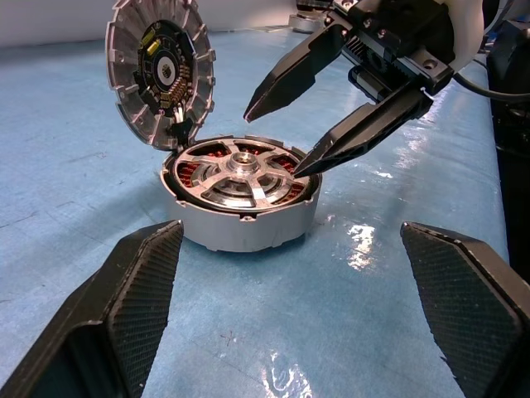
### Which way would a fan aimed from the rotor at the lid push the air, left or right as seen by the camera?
left

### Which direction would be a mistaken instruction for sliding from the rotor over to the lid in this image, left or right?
right

